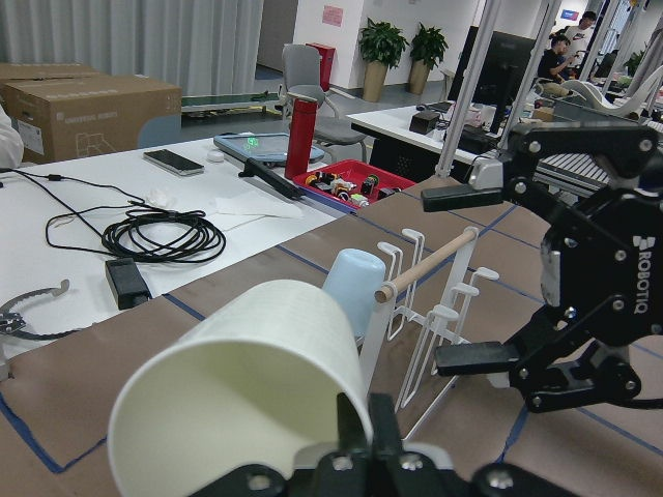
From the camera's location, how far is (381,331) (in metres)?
0.49

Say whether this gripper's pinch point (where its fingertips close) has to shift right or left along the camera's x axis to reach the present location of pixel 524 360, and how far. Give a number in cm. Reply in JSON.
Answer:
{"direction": "right", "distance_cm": 8.7}

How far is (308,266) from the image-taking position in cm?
82.2

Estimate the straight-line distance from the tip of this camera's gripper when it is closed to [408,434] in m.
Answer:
0.42

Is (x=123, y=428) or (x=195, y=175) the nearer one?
(x=123, y=428)

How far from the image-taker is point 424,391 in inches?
23.85

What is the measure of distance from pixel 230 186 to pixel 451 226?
56.8 cm

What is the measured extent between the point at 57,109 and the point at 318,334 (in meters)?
2.84

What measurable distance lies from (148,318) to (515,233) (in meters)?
0.84

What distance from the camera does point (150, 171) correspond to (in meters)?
1.24

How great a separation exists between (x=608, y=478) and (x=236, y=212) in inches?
34.00

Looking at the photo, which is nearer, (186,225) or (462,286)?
(462,286)

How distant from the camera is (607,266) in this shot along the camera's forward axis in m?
0.23

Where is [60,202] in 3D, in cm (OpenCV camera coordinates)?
(-57.9, -10.2, 101.7)

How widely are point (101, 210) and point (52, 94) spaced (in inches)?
76.82

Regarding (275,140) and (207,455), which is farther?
(275,140)

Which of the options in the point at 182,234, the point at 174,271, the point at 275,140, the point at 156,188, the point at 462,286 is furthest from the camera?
the point at 275,140

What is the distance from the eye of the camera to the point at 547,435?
0.58m

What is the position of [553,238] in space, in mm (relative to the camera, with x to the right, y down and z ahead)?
(103, -6, 225)

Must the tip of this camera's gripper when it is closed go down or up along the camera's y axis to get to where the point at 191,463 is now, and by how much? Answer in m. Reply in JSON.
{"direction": "down", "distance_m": 0.019}

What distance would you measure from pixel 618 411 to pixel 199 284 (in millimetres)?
612

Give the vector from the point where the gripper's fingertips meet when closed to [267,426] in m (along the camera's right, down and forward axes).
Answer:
(-0.040, 0.015, 0.039)

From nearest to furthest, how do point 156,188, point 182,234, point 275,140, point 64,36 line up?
point 182,234
point 156,188
point 275,140
point 64,36

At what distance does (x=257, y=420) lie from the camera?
0.656 feet

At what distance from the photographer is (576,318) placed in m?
0.24

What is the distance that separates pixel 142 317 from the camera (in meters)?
0.63

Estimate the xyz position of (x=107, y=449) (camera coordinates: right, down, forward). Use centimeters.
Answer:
(-21.6, 19.0, 45.6)
